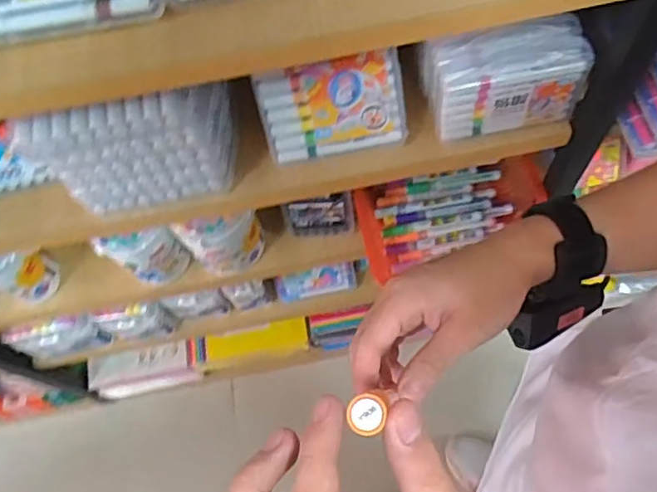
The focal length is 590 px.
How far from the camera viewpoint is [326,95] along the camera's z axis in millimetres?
622

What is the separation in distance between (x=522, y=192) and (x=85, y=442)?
1125mm

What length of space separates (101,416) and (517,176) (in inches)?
42.62

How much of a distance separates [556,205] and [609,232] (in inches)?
1.43

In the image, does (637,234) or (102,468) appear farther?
(102,468)

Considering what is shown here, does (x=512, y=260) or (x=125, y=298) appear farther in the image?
(x=125, y=298)

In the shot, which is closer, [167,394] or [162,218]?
[162,218]

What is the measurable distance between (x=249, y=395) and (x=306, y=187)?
0.873m

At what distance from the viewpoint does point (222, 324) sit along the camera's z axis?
1120 millimetres

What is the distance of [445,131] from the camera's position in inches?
25.38

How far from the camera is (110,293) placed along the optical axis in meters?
0.891

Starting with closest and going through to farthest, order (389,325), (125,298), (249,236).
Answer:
(389,325) < (249,236) < (125,298)

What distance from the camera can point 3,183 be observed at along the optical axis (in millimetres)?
665

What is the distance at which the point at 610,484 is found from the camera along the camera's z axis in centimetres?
30.2

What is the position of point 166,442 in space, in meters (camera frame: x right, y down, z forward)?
(-0.368, 0.448, 1.382)

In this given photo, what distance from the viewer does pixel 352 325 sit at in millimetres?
1253

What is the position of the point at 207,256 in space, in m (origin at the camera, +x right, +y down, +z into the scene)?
(-0.160, 0.014, 0.795)

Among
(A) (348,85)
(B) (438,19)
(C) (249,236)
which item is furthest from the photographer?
(C) (249,236)

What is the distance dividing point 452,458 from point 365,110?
0.914 meters

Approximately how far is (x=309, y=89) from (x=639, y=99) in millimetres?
355

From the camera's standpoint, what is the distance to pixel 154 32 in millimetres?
467

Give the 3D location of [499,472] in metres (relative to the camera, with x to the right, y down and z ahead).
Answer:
(0.145, 0.191, 0.496)

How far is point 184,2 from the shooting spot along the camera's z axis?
0.469 metres
